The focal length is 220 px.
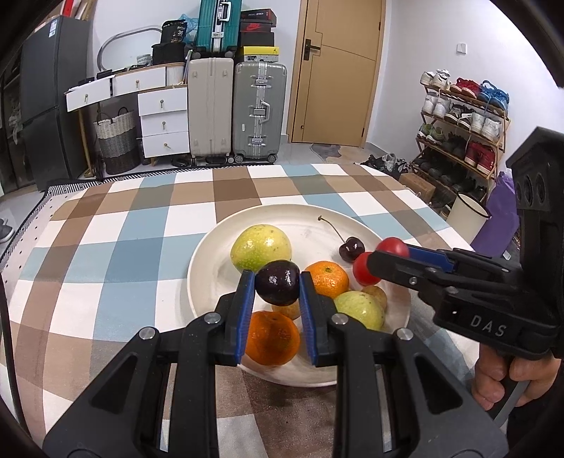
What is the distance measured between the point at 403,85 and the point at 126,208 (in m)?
2.793

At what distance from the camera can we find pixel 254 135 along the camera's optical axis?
169.3 cm

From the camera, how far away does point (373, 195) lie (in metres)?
0.456

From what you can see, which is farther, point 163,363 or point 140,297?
point 140,297

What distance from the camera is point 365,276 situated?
0.686 ft

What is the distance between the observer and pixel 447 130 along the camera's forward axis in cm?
139.9

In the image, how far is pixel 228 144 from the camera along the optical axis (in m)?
1.725

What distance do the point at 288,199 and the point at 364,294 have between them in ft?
0.836

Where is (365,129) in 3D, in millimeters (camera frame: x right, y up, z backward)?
(1187, 1222, -2541)

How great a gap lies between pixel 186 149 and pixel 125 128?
0.650 metres

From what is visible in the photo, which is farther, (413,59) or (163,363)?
(413,59)

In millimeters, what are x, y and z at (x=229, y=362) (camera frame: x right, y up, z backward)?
(-17, -51, -65)

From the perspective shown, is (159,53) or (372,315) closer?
(372,315)

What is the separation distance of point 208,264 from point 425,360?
229 millimetres

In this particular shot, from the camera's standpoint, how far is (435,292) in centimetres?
10.9

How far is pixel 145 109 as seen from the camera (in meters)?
1.380

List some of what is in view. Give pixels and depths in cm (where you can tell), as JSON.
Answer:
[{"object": "white bin", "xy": [467, 218]}, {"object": "stem", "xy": [335, 229], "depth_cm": 31.1}, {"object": "dark purple plum", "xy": [277, 287], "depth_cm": 11.6}, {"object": "green-yellow fruit", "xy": [261, 246], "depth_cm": 21.2}, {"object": "white plate", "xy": [211, 254], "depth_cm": 24.9}, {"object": "shoe rack", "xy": [459, 130]}]

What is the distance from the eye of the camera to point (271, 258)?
0.212 meters
